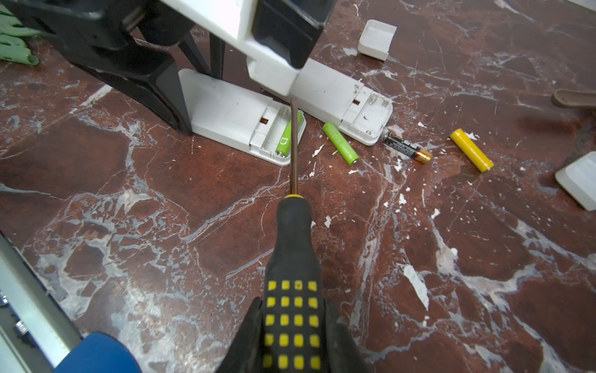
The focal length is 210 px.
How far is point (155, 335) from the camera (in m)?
0.13
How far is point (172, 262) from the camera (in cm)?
14.5
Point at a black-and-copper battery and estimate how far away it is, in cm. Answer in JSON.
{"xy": [394, 141], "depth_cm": 19.4}
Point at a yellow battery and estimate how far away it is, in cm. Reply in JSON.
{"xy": [481, 161], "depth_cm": 19.0}
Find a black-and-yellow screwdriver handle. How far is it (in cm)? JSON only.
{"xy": [292, 307], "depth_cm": 6.9}
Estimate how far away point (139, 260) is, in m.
0.14
